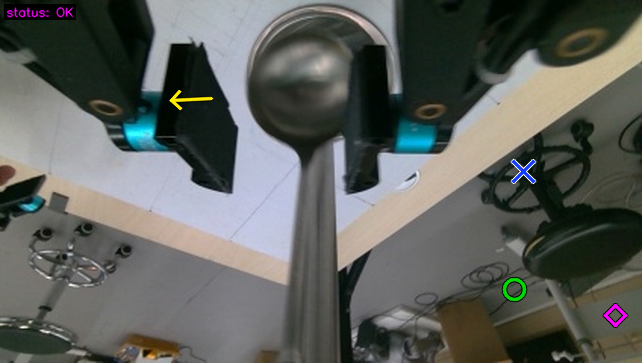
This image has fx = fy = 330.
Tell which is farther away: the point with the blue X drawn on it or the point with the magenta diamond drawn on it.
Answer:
The point with the magenta diamond drawn on it.
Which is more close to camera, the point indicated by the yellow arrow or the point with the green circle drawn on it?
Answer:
The point indicated by the yellow arrow.
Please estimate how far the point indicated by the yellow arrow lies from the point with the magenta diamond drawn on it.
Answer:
Around 1.89 m.
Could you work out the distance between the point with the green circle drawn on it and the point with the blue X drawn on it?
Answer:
Around 1.15 m.
